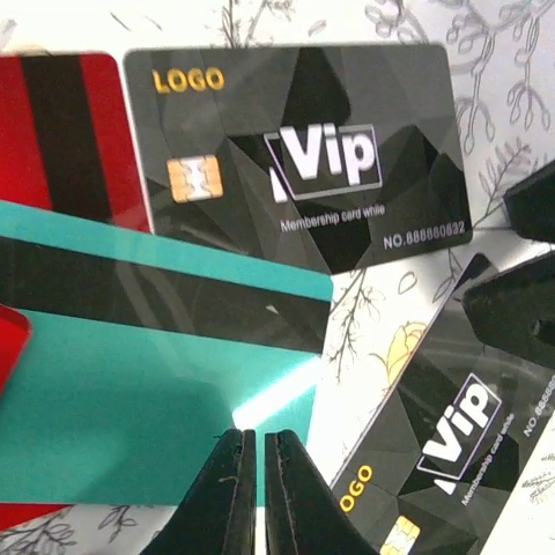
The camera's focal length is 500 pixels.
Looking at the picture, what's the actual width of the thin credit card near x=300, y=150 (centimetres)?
approx. 5.0 centimetres
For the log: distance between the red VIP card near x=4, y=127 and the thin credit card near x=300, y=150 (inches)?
approx. 2.4 inches
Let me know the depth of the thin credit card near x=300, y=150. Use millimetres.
approx. 115 millimetres
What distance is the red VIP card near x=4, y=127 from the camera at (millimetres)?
approx. 91 millimetres
